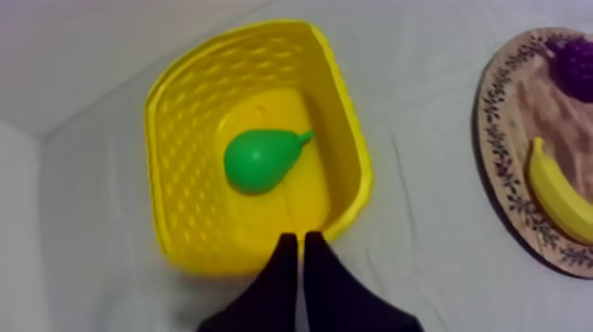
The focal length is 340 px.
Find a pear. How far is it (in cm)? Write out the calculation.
Pixel: (262, 154)
Opposite edges: (224, 161), (296, 161)
Span in the image = 296 − 224 = 72 px
Physical span ≈ 7.8 cm
Depth = focal length × physical span / span in the image = 340 × 7.8 / 72 = 36.8 cm
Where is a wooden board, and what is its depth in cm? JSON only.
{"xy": [526, 109], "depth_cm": 33.4}
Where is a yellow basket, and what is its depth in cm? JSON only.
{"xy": [256, 79], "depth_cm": 40.0}
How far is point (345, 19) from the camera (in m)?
0.441
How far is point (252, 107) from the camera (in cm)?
42.0
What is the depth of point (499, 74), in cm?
34.8
